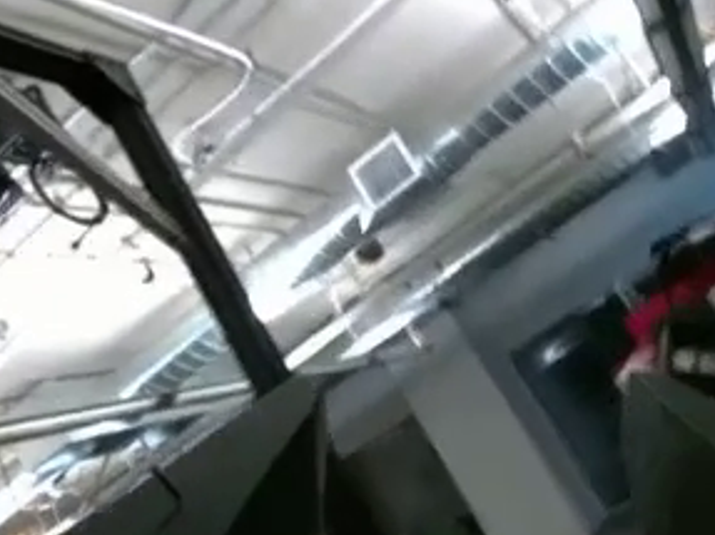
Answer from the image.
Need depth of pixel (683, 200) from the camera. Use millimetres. Approximately 4616 mm
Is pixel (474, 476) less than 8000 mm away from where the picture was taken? Yes
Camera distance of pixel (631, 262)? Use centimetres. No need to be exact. Approximately 470 cm
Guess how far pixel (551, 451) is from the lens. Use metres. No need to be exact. Approximately 4.95 m
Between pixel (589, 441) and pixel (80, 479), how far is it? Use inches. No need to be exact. Approximately 120 in
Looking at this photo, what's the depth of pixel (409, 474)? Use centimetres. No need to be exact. Approximately 517 cm
